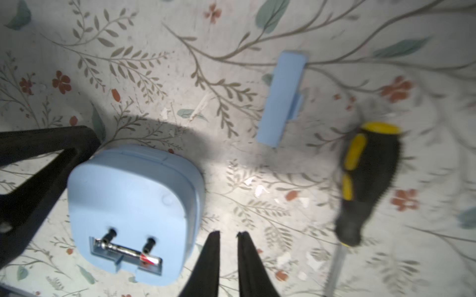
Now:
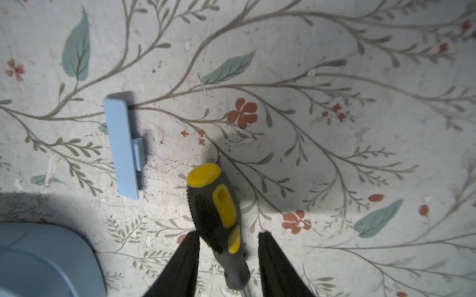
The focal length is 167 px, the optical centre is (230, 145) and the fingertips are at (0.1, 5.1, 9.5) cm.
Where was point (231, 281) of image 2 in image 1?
[348, 235]
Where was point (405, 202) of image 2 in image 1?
out of view
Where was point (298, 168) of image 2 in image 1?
[427, 149]
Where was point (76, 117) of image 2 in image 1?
[246, 63]
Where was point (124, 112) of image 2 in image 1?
[301, 67]
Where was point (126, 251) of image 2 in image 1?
[233, 195]
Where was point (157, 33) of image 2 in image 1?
[351, 5]
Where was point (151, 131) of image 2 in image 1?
[307, 89]
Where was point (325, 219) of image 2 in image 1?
[433, 203]
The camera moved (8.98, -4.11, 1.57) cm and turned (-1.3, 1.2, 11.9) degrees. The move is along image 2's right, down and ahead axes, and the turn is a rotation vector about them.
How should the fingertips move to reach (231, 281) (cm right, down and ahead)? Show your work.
In image 1: (348, 235)
Lens distortion: small
With the camera's turn undone = (348, 235) rotated by (1.3, -1.2, -11.9) degrees = (357, 204)
Parallax in x = 357 - 231 = 126 px
Pixels from centre = 357 - 230 = 127 px
Depth = (focal length * move right - pixels from centre * move ahead) / parallax = (167 * 8.98 - 127 * 1.57) / 126 = (1499.66 - 199.39) / 126 = 1300.27 / 126 = 10.3 cm
Right of the camera ≈ 0.1 cm
Down from the camera ≈ 7.8 cm
Offset = (right, down, depth) - fingertips = (0.1, 7.8, 10.3) - (0.1, 5.1, 9.5) = (0.0, 2.7, 0.8) cm
Would the fingertips close on that exact spot? no
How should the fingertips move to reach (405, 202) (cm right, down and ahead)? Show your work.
In image 1: out of view, so can't triangulate
Depth ≈ 10.6 cm
Right of the camera ≈ 11.2 cm
Down from the camera ≈ 3.4 cm
Offset = (right, down, depth) - fingertips = (11.2, 3.4, 10.6) - (0.1, 5.1, 9.5) = (11.1, -1.7, 1.1) cm
Would the fingertips close on that exact spot? no
